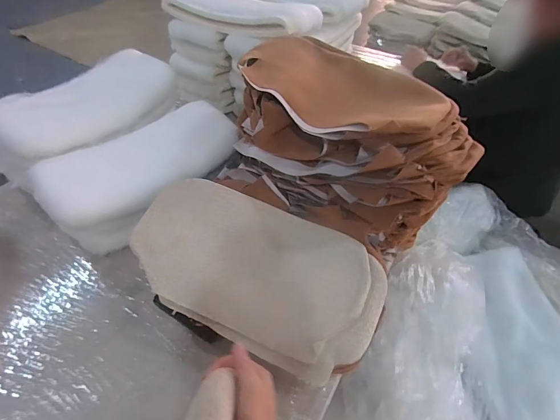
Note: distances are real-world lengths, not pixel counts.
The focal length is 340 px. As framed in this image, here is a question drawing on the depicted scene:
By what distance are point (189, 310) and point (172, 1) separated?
88.8 centimetres

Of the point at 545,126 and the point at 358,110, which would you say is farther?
the point at 545,126

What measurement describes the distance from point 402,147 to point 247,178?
34.1 centimetres

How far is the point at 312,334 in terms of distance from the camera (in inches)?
22.67

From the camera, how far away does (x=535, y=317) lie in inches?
36.12

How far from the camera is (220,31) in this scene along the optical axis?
0.978m

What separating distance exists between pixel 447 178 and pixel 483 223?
58.6 cm

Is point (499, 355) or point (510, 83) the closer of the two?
point (499, 355)

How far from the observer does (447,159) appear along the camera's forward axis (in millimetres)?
635

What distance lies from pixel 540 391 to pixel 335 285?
2.005 ft

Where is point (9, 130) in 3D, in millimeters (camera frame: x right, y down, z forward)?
(-630, -184, 797)

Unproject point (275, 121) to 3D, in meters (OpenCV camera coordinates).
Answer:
(-0.010, -0.179, 0.698)

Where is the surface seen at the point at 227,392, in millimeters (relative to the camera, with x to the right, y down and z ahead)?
(-64, 223, 418)

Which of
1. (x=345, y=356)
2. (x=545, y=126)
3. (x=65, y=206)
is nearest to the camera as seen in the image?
(x=345, y=356)

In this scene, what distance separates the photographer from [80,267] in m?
0.791

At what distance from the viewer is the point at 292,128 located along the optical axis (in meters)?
0.693

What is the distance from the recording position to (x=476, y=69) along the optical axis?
1.346 m

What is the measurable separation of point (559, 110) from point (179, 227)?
1.149 m

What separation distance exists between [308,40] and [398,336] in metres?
0.701

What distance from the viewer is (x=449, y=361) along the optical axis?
2.306 ft

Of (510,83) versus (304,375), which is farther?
(510,83)

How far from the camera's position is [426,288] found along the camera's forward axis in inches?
28.21

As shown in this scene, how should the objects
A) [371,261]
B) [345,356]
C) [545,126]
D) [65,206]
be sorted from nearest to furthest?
[345,356] < [371,261] < [65,206] < [545,126]
